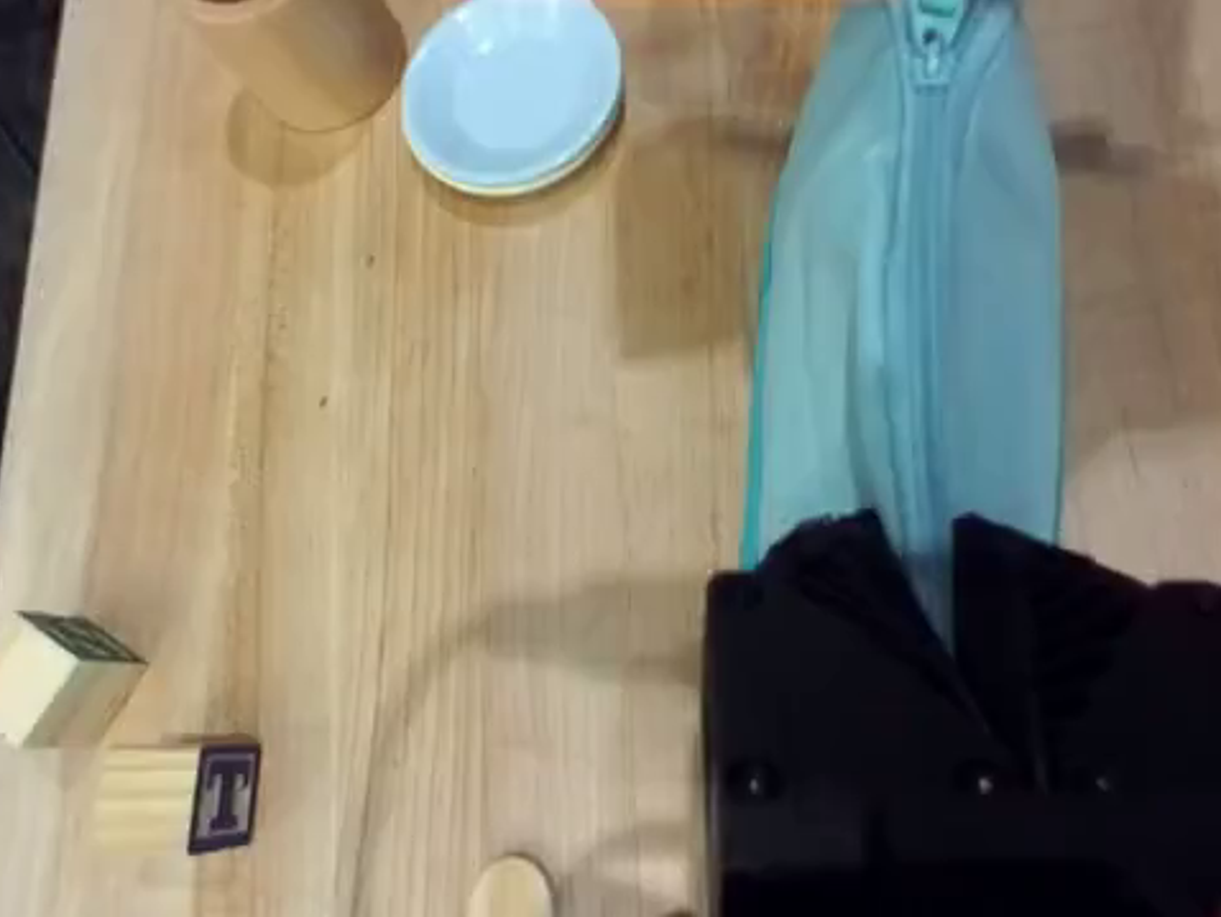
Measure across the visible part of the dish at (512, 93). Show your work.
Real size ≈ 7.9 cm
Opposite edges: (402, 98), (621, 98)
Size in the image = 621 - 402 = 219 px
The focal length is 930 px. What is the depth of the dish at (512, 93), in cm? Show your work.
Distance = focal length · real size / size in the image = 930 · 7.9 / 219 = 33.5 cm
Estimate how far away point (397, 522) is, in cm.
30.0
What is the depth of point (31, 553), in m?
0.318
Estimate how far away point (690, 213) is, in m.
0.313
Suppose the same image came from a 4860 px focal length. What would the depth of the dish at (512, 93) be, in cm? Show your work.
Distance = focal length · real size / size in the image = 4860 · 7.9 / 219 = 175.3 cm
